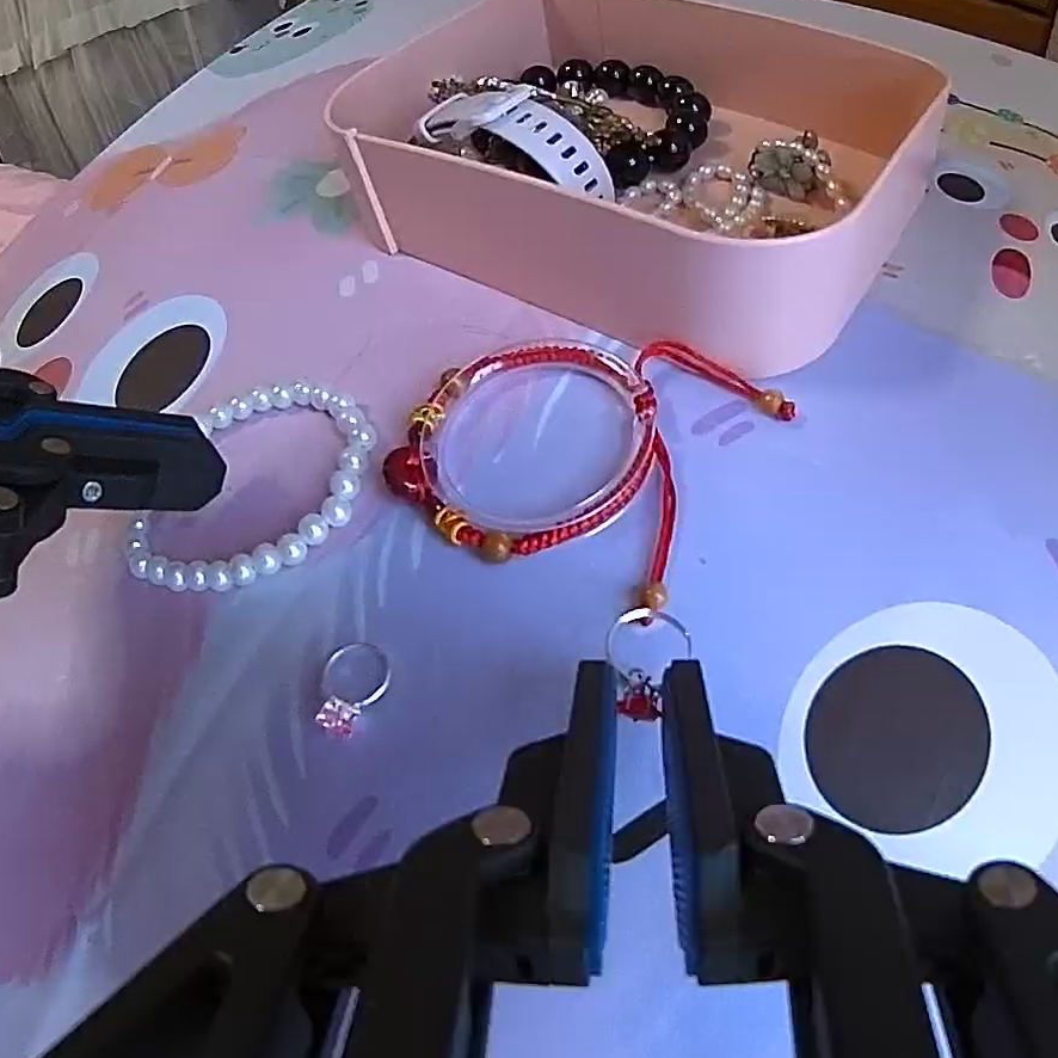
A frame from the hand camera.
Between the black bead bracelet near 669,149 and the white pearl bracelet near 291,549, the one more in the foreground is the white pearl bracelet.
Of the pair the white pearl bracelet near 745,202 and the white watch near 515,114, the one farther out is the white pearl bracelet.
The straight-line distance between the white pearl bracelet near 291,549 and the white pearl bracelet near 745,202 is 168 mm.
